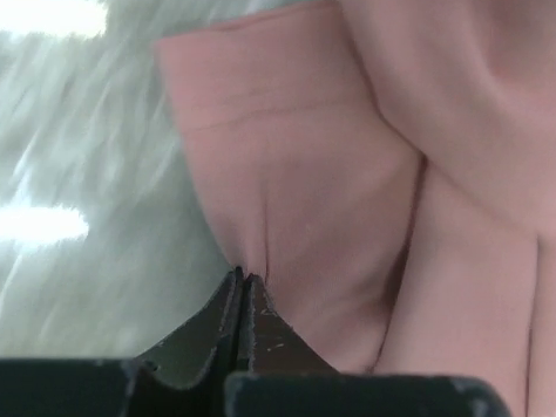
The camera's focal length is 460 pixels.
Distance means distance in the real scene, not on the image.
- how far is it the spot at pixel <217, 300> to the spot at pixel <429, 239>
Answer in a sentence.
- Between the spot at pixel <217, 300> and the spot at pixel <429, 239>, the distance is 79mm.
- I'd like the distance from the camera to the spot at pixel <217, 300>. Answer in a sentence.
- From the look of it, the spot at pixel <217, 300> is 115mm from the camera.
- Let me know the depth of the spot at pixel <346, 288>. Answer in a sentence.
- The distance between the camera and the spot at pixel <346, 288> comes out to 159mm.
